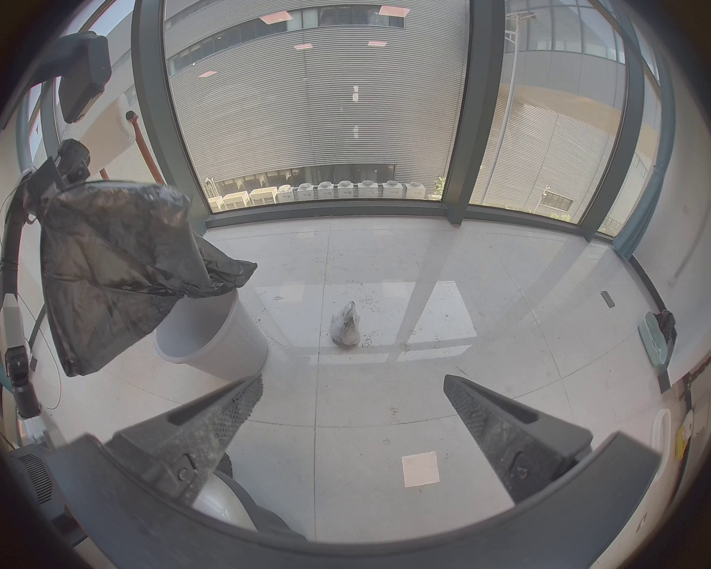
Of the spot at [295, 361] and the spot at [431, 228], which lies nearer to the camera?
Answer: The spot at [295, 361].
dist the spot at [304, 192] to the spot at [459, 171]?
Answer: 83.4 cm.
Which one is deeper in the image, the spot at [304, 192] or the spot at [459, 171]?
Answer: The spot at [304, 192].
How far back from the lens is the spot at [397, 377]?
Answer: 48.1 cm.
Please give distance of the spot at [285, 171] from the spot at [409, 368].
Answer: 106.7 cm.
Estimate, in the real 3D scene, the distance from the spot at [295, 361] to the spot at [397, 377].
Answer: 28.7 cm.
